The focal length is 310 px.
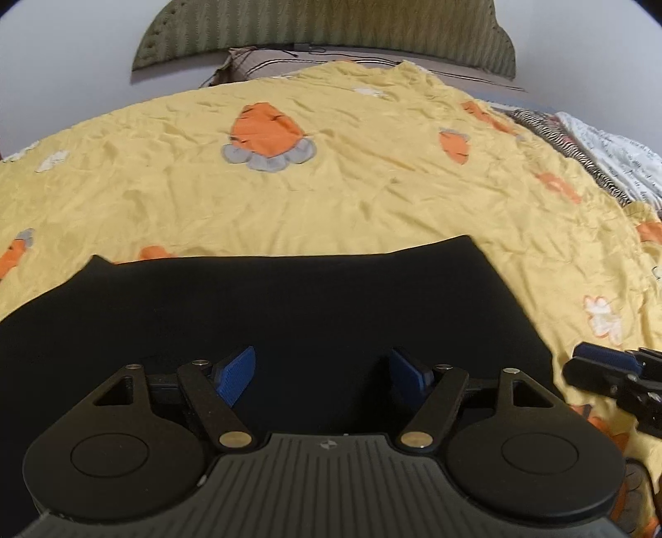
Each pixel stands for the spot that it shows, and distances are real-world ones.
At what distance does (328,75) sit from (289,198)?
473 millimetres

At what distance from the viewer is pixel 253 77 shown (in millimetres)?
697

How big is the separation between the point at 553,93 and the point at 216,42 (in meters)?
1.812

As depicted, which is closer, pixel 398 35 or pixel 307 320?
pixel 307 320

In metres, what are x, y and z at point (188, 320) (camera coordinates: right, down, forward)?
(-0.077, 0.026, 0.158)

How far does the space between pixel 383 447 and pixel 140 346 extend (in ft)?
0.457

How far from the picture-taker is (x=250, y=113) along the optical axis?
38.5 centimetres

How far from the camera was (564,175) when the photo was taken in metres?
0.403

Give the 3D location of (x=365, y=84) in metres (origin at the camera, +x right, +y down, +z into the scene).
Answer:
(0.077, -0.380, 0.526)

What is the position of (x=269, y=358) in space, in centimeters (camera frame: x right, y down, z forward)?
(-2.9, 4.2, 15.1)

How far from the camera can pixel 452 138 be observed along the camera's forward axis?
38.5 cm

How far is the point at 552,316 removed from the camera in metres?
0.198

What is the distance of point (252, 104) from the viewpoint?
410 millimetres

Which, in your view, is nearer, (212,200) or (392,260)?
(392,260)

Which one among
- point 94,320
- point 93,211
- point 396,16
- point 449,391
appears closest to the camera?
point 449,391

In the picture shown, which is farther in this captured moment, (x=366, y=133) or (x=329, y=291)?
(x=366, y=133)

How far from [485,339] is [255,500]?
0.563ft

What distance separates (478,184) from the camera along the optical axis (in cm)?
30.8

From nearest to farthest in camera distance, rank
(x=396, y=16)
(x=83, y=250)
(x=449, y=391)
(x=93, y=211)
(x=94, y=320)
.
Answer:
1. (x=449, y=391)
2. (x=94, y=320)
3. (x=83, y=250)
4. (x=93, y=211)
5. (x=396, y=16)

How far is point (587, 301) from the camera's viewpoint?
0.212 meters

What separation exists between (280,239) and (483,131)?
418mm

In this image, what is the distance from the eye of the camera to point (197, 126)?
13.87 inches

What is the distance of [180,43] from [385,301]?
1.193m
